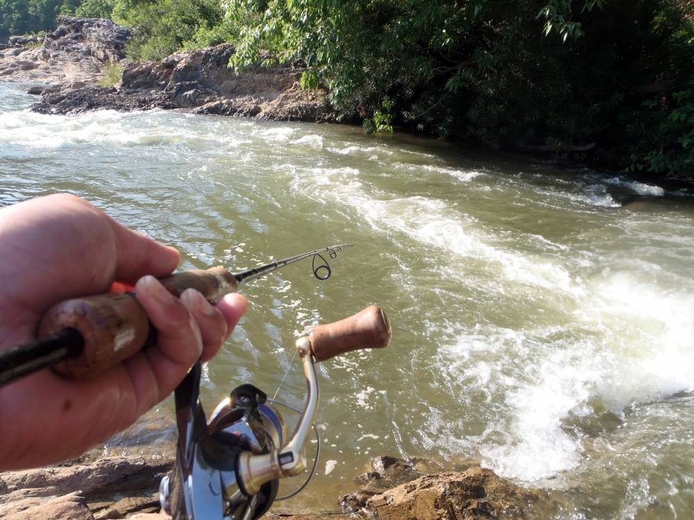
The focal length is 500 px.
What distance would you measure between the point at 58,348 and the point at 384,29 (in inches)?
451

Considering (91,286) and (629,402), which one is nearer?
(91,286)

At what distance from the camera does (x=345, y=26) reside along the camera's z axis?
1012cm

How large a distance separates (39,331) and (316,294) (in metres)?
3.91

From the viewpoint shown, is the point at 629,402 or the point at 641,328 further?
the point at 641,328

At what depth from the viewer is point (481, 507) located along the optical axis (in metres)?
2.33

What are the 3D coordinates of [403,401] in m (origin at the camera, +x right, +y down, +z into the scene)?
(0.40, 1.00, 3.50)

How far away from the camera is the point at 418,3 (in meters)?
9.23

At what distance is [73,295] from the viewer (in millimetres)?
1170

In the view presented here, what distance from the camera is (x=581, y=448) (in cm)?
309

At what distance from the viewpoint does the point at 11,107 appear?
16.2 meters

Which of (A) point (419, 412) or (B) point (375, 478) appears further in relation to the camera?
(A) point (419, 412)

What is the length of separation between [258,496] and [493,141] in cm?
1230

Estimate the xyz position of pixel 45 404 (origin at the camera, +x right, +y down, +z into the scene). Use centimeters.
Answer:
(-63, 30, 103)

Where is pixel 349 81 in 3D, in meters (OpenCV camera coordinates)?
(0.05, -3.90, 10.84)

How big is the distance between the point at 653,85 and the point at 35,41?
48.6 m

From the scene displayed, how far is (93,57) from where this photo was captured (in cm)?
2767

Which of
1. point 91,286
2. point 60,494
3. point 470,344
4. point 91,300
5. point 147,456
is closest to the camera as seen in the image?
point 91,300

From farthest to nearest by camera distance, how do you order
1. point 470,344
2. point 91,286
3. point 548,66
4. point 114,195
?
point 548,66
point 114,195
point 470,344
point 91,286

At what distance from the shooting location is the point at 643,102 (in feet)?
33.8

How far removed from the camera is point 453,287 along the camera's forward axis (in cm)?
507

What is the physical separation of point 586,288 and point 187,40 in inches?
894

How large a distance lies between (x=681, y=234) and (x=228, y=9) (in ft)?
33.2
